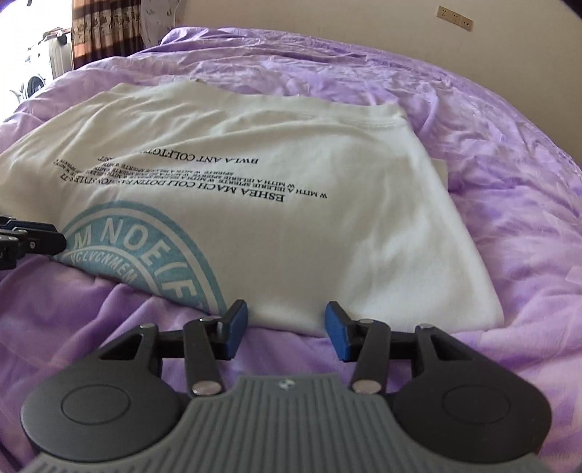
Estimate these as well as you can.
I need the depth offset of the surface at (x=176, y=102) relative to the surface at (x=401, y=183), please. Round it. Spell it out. ten centimetres
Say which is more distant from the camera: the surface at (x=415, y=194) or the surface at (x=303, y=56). the surface at (x=303, y=56)
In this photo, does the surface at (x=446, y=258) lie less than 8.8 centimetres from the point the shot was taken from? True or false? false
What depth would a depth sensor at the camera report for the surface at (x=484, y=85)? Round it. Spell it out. one hundred twenty-four centimetres
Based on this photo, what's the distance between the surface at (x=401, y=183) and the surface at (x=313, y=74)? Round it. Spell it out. thirty-three centimetres
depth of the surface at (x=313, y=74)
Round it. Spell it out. forty-two centimetres
